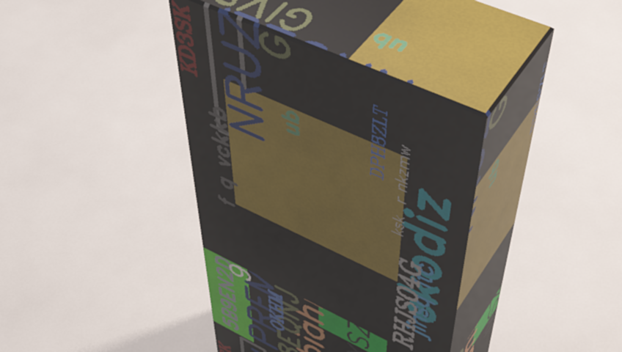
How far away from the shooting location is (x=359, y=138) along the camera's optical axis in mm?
255

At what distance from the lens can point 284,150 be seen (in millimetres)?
276

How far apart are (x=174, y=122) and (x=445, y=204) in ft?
0.790

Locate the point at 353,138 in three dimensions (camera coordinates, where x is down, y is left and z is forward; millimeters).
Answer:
(-9, -11, 257)

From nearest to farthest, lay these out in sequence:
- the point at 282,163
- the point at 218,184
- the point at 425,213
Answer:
1. the point at 425,213
2. the point at 282,163
3. the point at 218,184

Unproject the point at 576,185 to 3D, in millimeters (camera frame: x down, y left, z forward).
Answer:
(4, -116, 441)

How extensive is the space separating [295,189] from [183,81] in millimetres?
43

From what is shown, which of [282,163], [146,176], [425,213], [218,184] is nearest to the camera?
[425,213]

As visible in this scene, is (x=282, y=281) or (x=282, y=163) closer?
(x=282, y=163)

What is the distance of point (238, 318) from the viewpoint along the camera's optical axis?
35.4 cm

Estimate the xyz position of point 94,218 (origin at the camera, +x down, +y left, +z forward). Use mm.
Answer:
(18, 92, 431)

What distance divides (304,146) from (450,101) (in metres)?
0.053

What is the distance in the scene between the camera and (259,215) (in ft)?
0.999

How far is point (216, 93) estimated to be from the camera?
27.7cm

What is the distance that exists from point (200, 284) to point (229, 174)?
117 mm

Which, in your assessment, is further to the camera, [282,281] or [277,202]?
[282,281]

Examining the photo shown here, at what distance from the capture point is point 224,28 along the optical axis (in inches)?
10.14

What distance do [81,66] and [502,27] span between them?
29.9cm

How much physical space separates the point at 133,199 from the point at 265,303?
0.404 ft

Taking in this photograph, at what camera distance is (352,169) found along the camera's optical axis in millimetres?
265

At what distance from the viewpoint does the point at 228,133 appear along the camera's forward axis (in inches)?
11.26

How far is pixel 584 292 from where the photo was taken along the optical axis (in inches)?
15.79
